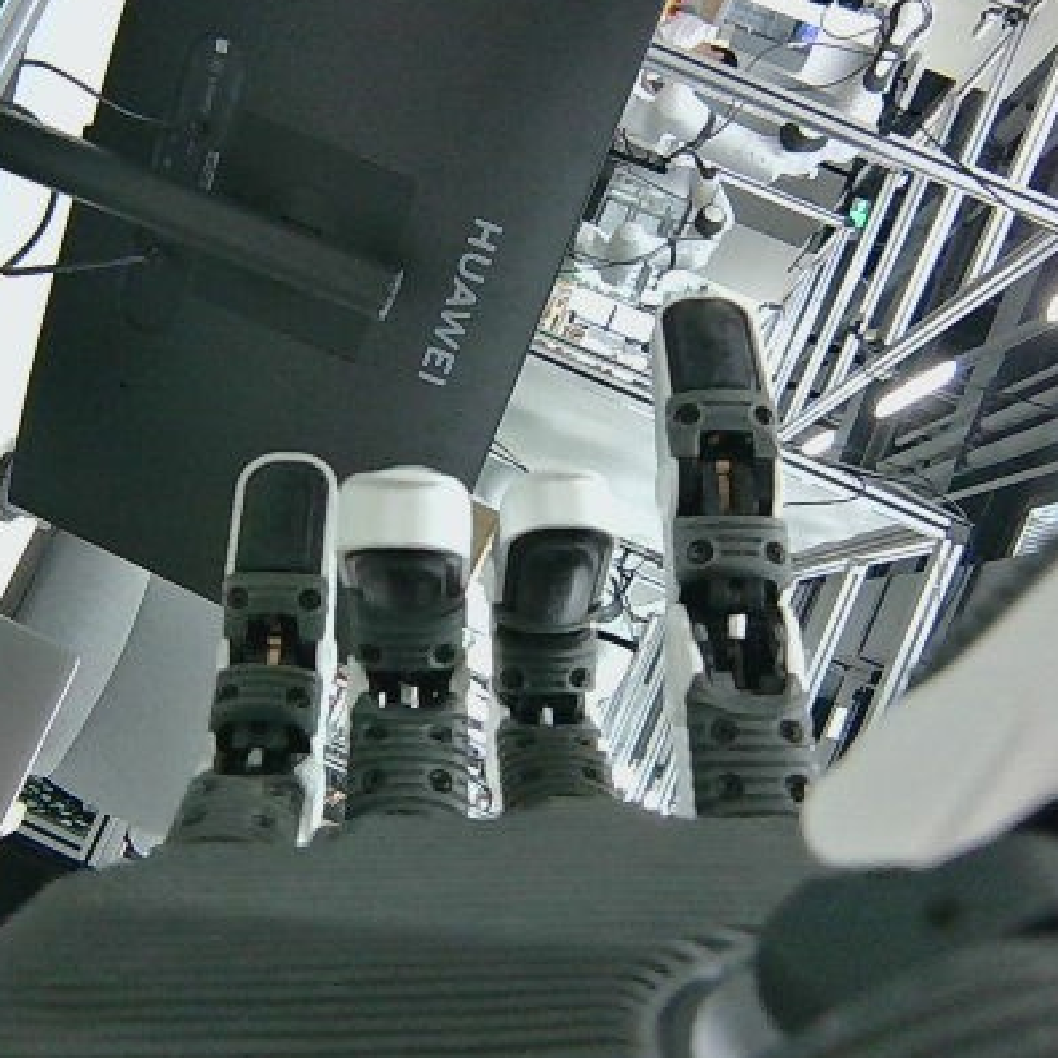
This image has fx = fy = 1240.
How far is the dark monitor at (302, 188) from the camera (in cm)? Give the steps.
True size ≈ 31.1 cm
Opposite edges: (96, 120), (555, 273)
Size in pixels = √((555 - 96)² + (273 - 120)²) = 484 px
Distance = focal length · true size / size in pixels = 1240 · 31.1 / 484 = 79.7 cm
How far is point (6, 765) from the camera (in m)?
0.837
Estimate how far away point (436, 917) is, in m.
0.092
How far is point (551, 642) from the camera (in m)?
0.210
